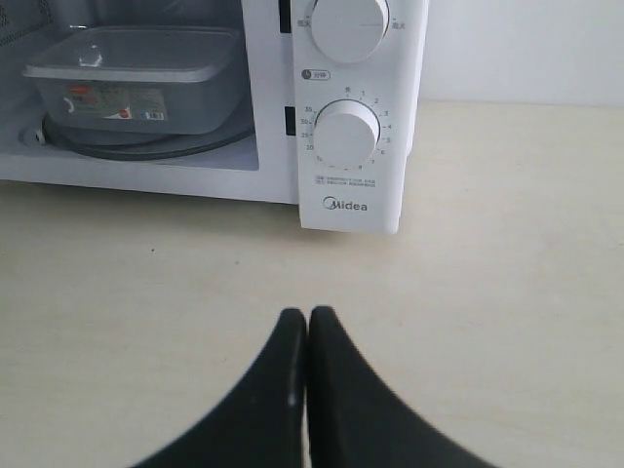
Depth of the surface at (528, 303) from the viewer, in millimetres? 339 millimetres.
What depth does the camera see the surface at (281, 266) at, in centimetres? 38.0 centimetres.
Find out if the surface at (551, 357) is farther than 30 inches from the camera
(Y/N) N.
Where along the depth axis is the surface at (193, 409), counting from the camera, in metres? 0.283 metres.
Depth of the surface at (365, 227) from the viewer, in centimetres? 37.5 centimetres.
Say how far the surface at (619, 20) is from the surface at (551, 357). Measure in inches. 16.6 inches.
